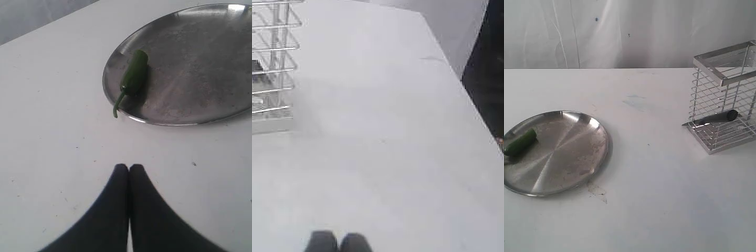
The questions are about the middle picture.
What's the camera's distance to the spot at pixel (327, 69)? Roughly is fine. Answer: About 0.54 m.
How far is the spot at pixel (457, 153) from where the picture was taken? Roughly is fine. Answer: About 0.46 m.
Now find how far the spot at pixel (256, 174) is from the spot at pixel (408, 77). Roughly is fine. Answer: About 0.26 m.
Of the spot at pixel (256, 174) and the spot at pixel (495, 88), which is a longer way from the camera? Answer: The spot at pixel (495, 88).
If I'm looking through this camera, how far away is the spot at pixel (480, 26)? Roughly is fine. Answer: About 0.88 m.
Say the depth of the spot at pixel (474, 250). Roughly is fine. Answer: About 0.36 m.
